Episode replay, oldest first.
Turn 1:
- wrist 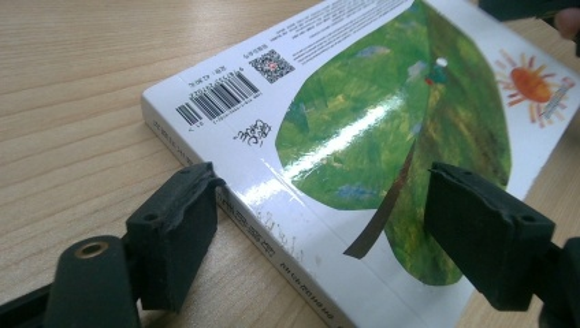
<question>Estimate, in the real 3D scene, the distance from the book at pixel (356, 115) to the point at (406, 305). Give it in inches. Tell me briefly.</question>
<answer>Best guess: 2.6 in.</answer>
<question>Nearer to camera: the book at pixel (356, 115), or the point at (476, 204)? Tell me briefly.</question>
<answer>The point at (476, 204).</answer>
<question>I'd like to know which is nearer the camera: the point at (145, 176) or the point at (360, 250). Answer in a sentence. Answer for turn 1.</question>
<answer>The point at (360, 250) sits closer.</answer>
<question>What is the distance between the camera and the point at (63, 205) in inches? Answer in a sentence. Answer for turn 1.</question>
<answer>That's 3.7 in.</answer>
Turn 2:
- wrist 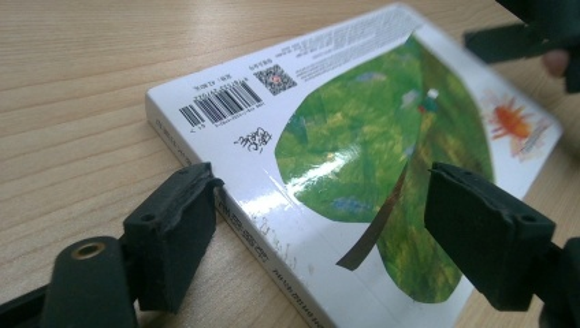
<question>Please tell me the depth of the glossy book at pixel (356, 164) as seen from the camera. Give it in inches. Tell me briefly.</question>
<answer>Roughly 4.1 in from the viewpoint.</answer>
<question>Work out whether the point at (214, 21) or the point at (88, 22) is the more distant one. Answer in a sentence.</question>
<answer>I think the point at (214, 21).</answer>
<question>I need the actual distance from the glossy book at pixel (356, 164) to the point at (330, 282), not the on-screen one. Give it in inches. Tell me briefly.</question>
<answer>Close to 1.6 in.</answer>
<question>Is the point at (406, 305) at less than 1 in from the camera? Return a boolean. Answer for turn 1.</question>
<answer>False</answer>
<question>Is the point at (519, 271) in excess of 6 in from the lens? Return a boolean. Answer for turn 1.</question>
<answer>False</answer>
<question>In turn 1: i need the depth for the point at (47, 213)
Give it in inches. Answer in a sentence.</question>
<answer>That's 3.6 in.</answer>
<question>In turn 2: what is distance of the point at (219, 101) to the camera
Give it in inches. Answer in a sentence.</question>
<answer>It's roughly 4.1 in from the lens.</answer>
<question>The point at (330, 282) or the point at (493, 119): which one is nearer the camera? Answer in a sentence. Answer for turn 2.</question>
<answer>I'd say the point at (330, 282).</answer>
